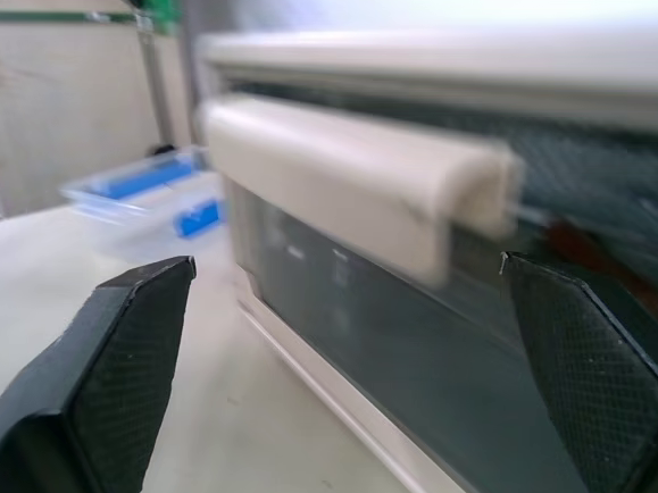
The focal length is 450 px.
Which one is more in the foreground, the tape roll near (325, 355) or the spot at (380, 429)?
not in frame
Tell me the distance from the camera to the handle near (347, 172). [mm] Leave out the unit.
118
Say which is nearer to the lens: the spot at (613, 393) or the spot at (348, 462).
spot at (613, 393)
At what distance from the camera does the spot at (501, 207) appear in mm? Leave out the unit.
103
